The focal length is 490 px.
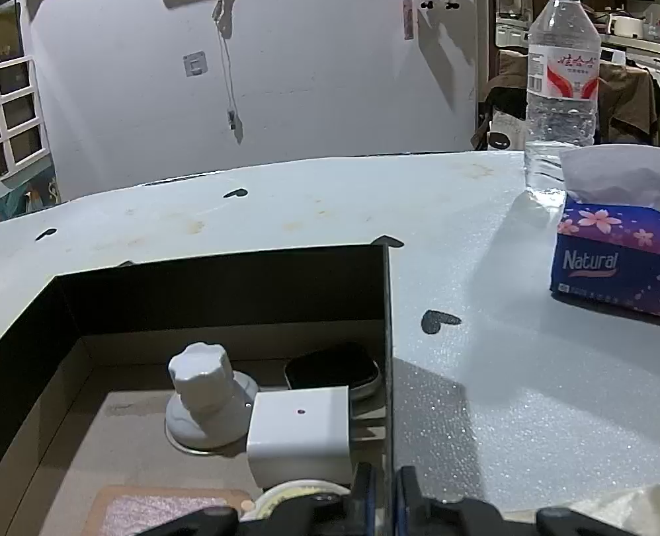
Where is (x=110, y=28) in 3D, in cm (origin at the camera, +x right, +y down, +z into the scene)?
(-55.6, -61.6, 104.2)

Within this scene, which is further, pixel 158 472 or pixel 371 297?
pixel 371 297

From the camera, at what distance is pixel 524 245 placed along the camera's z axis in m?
0.37

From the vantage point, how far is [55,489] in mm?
202

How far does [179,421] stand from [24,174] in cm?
116.2

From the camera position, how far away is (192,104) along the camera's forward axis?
1139 mm

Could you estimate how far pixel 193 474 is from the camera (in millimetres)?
205

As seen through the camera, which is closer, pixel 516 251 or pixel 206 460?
pixel 206 460

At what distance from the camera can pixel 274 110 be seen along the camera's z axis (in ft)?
3.75

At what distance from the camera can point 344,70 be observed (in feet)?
3.57

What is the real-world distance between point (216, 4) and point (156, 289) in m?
1.01

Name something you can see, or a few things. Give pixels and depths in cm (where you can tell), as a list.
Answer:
- water bottle (563, 88)
- white cube (299, 442): 18.1 cm
- counter (577, 392): 22.0 cm
- white knob (203, 392): 21.3 cm
- crumpled tissue (639, 521)
- tissue pack (639, 270): 25.4 cm

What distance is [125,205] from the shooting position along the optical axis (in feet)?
1.90

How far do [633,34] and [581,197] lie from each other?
2.53m

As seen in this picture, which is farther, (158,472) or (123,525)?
(158,472)

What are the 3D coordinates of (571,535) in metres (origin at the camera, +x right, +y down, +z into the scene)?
(0.039, 0.043, 0.065)

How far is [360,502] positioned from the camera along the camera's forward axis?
0.09 meters

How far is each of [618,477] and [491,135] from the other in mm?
1032
